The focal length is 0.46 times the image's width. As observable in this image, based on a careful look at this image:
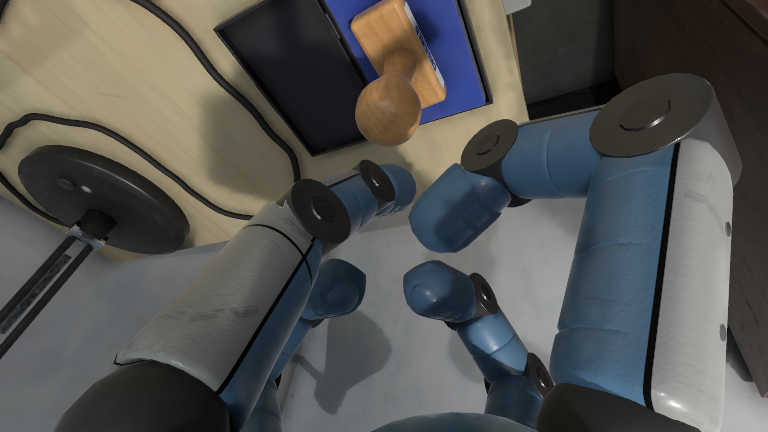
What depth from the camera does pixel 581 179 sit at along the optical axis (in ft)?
0.23

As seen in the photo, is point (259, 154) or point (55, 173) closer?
point (259, 154)

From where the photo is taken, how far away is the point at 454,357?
0.70m

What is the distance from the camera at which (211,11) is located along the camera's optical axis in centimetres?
22.8

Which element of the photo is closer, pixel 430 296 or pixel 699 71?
pixel 430 296

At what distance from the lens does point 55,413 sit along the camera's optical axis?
461 millimetres

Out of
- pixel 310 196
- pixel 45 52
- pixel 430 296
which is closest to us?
pixel 310 196

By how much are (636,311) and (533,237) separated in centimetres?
80.0

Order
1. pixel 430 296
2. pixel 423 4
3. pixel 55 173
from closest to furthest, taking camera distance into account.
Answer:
pixel 430 296 < pixel 423 4 < pixel 55 173

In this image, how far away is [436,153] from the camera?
287mm

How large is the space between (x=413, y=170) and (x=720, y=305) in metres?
0.26

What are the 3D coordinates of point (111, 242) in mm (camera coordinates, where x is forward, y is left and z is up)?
(452, 337, -33)

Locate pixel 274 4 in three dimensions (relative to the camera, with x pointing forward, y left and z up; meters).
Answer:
(0.216, 0.065, 0.125)

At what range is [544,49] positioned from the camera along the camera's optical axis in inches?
37.51

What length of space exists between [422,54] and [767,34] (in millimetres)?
360

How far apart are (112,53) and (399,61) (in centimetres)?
21.9

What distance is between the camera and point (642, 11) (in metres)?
0.66

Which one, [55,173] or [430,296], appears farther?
[55,173]

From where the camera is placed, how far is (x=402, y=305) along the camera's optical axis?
2.717ft

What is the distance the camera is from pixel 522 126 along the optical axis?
0.08 m

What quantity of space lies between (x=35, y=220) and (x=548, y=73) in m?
1.12

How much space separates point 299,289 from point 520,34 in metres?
1.05

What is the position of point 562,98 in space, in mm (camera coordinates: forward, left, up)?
(1027, -502, 331)
